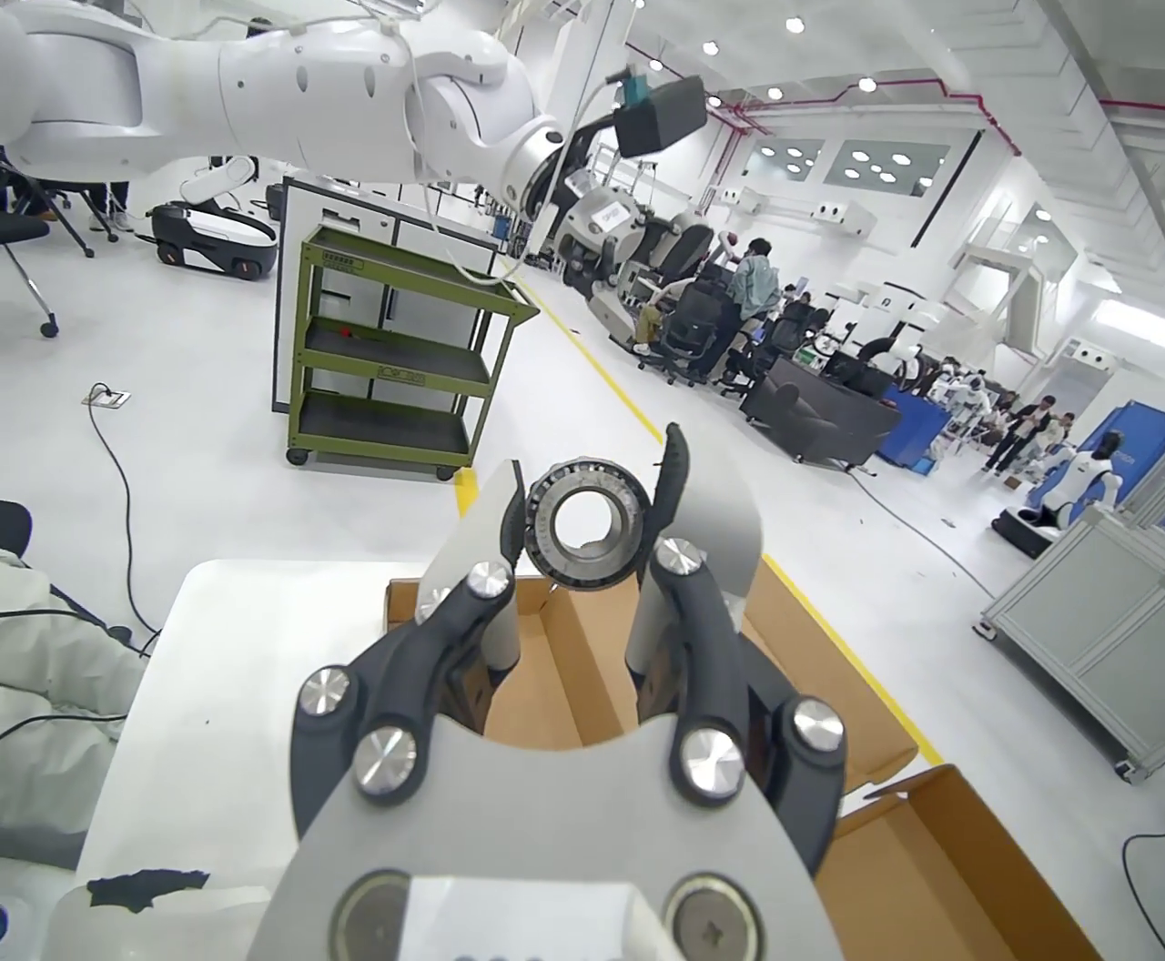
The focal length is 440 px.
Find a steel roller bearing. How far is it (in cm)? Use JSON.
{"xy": [604, 561], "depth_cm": 12.0}
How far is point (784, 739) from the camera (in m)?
0.06
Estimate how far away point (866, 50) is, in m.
4.02
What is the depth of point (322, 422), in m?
1.54
